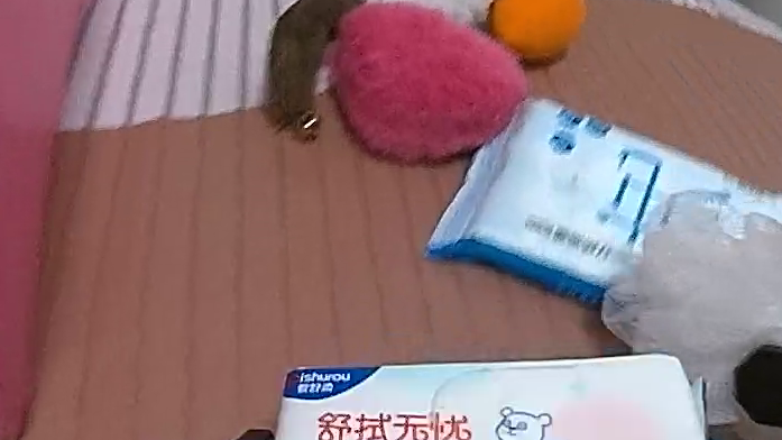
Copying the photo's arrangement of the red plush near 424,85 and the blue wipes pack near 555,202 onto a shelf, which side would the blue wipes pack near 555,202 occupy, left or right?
Right.
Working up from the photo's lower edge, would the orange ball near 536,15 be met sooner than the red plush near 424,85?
No.
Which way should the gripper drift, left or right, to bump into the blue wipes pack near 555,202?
Right.
